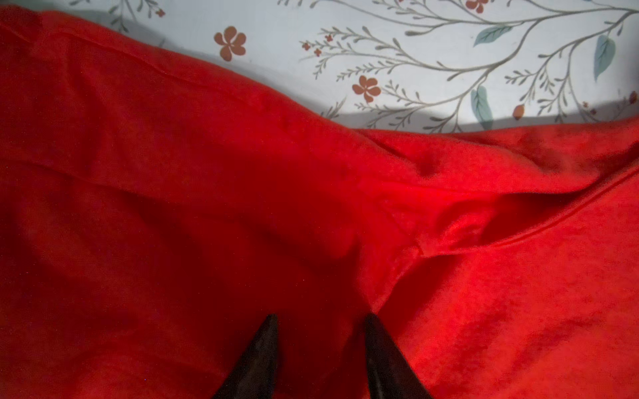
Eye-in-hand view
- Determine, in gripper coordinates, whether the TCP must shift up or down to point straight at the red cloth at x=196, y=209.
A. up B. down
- A. up
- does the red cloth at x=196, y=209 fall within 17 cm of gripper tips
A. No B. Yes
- B. Yes
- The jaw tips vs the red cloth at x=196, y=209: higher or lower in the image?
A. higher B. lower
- B. lower
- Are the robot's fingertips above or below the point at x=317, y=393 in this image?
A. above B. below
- A. above
